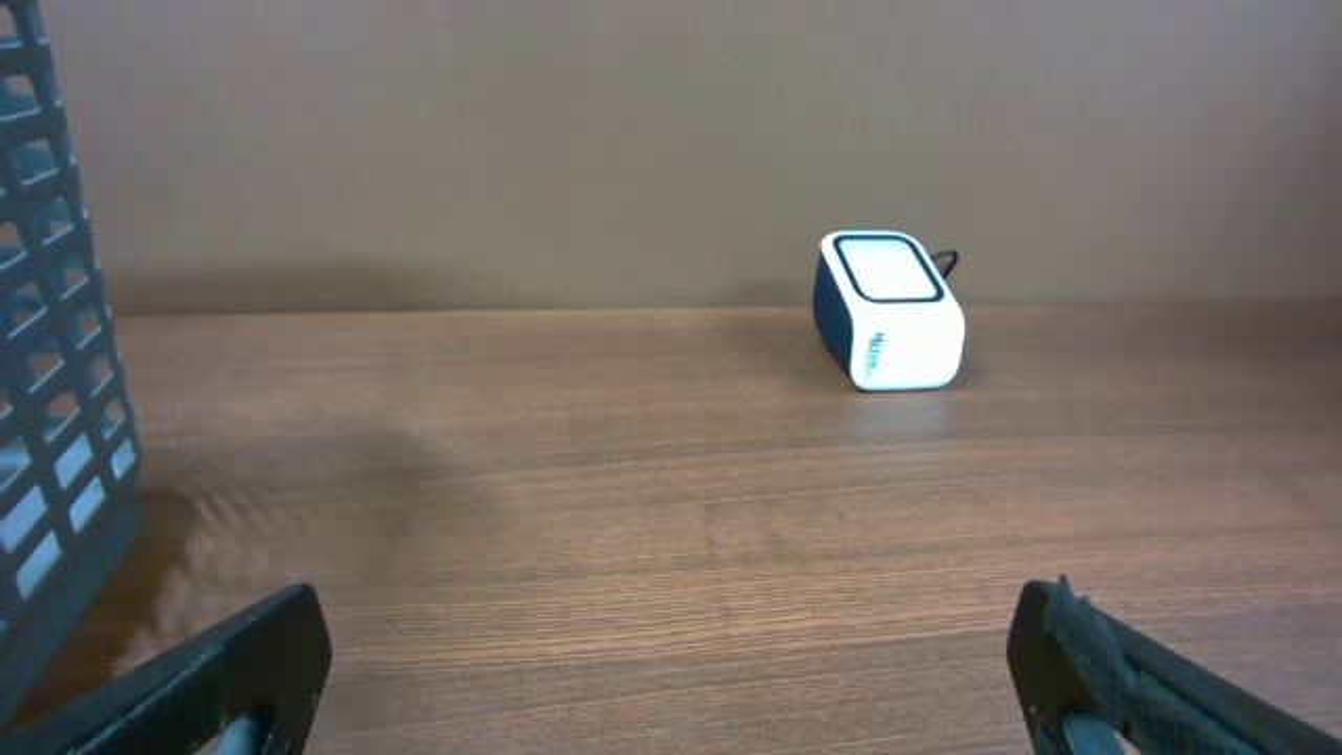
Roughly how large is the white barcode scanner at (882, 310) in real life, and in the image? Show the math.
Real size ≈ 11.3 cm
Opposite edges: (814, 310), (961, 310)
Size in the image = 961 - 814 = 147 px
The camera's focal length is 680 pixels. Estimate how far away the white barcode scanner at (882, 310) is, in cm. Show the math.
Depth = focal length * real size / size in the image = 680 * 11.3 / 147 = 52.3 cm
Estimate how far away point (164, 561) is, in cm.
33.8
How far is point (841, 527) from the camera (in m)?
0.381
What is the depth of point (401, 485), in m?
0.398
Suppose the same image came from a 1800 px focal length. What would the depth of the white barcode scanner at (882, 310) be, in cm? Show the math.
Depth = focal length * real size / size in the image = 1800 * 11.3 / 147 = 138.4 cm
